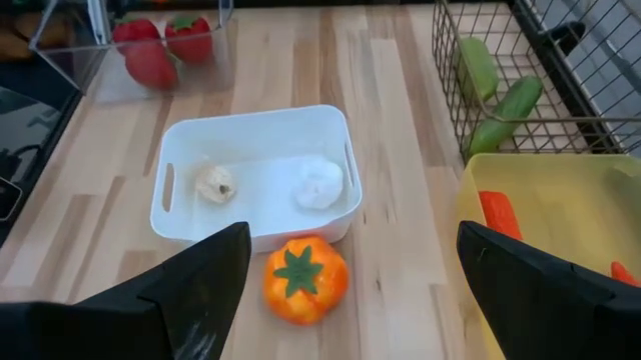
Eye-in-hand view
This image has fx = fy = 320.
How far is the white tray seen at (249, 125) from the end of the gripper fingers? The gap is 30.4 cm.
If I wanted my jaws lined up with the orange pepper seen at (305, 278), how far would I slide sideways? Something like 2.7 cm to the left.
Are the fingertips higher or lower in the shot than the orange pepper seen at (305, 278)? In the shot, the fingertips appear higher than the orange pepper seen at (305, 278).
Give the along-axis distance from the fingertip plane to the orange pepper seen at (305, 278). 13.9 cm along the approach axis.
